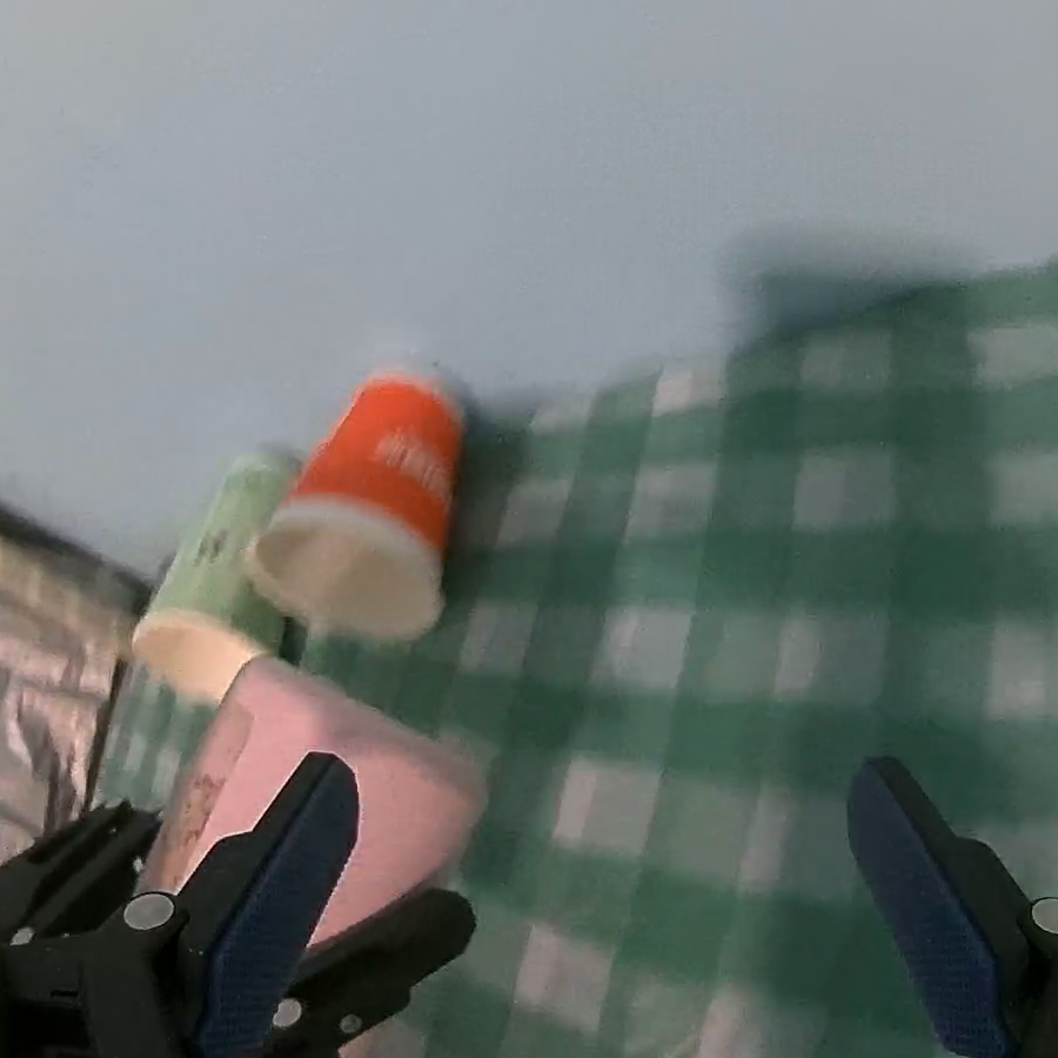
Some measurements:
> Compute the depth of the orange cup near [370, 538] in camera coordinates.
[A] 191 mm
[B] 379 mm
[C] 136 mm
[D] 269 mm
[D] 269 mm
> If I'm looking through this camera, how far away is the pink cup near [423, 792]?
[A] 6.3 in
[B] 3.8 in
[A] 6.3 in
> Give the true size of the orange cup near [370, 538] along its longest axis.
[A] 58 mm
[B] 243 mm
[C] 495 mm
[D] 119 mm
[D] 119 mm
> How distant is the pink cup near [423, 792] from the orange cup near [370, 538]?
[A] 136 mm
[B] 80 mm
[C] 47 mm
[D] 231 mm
[A] 136 mm
